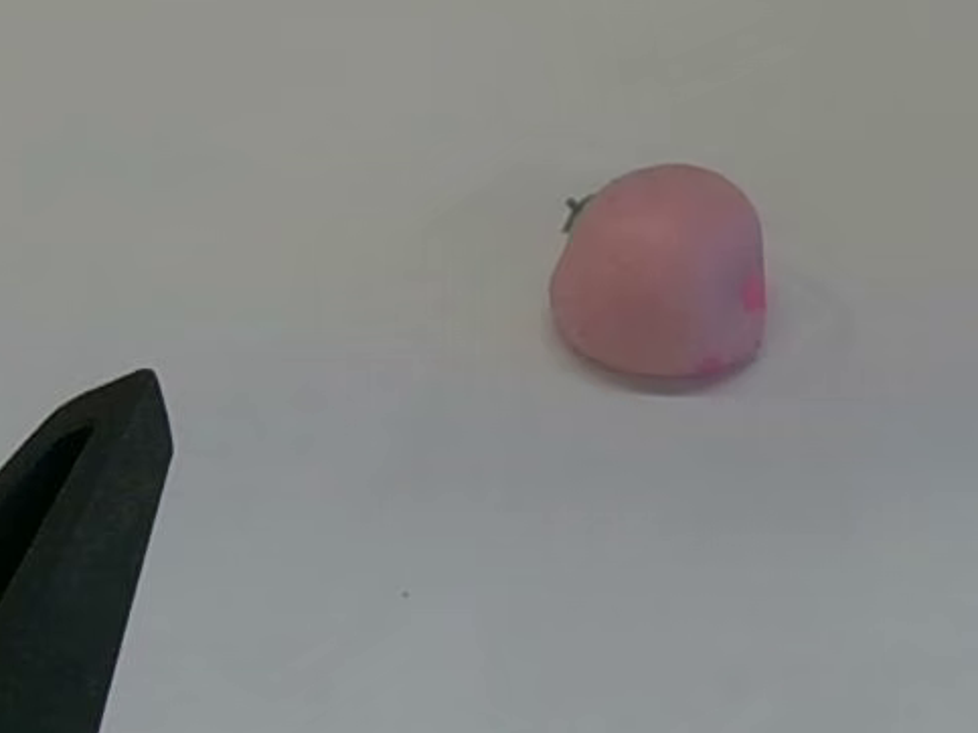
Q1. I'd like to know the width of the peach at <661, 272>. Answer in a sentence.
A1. It measures about 5.8cm.

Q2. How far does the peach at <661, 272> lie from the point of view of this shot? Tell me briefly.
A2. About 34.4cm from the camera.

